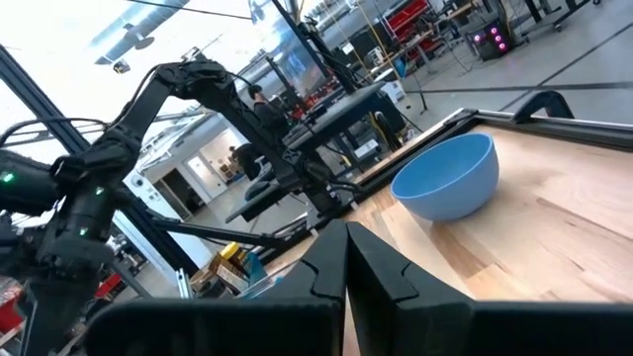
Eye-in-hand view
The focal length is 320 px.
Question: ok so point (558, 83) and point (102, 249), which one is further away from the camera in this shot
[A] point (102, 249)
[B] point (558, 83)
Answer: B

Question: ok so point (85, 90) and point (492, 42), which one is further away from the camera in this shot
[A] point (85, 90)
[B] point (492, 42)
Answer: B

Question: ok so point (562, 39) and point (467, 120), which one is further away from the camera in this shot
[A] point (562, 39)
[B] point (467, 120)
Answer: A

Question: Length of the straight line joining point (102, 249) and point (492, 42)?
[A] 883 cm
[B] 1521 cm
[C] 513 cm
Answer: C

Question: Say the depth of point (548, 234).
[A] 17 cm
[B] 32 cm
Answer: B

